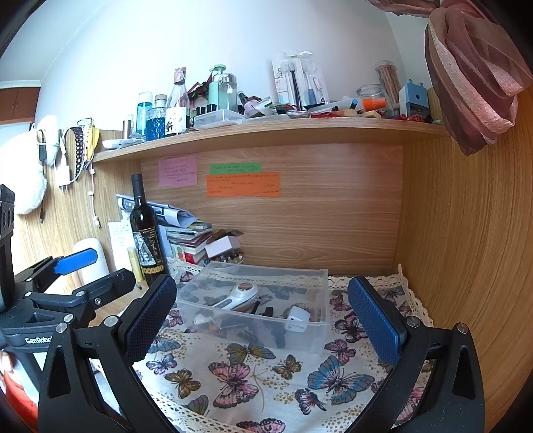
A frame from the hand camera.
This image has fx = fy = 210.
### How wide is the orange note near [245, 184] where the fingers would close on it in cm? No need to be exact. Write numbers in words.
Six centimetres.

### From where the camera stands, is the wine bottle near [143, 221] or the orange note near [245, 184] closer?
The wine bottle.

